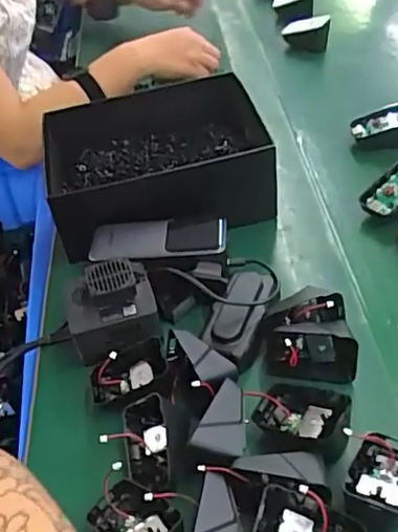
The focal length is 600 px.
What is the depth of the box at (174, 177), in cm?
66.5
